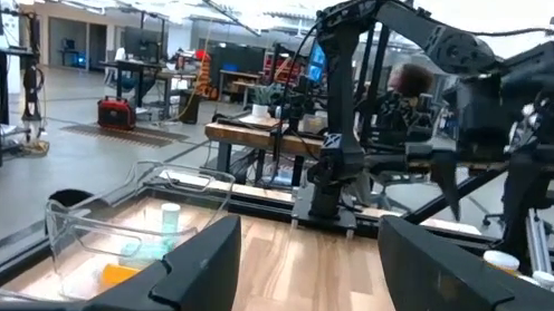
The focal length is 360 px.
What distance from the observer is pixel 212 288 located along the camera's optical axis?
7.5 centimetres

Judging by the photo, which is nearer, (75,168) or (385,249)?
(385,249)

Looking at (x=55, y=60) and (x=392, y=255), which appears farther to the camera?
(x=55, y=60)

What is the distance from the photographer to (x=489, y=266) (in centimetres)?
7.1

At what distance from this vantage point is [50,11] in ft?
16.771

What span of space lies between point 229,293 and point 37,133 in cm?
453.7

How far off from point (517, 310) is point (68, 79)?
250.86 inches

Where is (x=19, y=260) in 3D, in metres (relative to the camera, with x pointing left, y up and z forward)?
(0.315, -0.129, 0.439)

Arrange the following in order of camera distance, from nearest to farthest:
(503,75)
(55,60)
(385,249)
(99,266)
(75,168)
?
(385,249), (99,266), (503,75), (75,168), (55,60)

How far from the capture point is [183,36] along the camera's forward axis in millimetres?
5117

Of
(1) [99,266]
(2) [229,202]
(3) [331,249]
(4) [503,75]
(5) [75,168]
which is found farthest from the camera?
(5) [75,168]

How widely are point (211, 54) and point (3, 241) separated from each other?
3.636 metres

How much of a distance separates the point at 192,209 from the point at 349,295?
361 millimetres

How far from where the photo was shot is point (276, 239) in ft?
2.112

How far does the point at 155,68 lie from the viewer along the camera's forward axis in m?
5.102

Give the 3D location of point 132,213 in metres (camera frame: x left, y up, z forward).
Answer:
(0.262, -0.106, 0.656)

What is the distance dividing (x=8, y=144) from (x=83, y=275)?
4.031 meters

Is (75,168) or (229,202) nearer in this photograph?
(229,202)

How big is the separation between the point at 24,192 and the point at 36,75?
1.771m

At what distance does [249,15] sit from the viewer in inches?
187.26

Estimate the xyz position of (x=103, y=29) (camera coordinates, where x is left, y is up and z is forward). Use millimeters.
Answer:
(2456, 1781, 5210)

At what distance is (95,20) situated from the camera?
516.3 cm

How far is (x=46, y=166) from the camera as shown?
3.410m
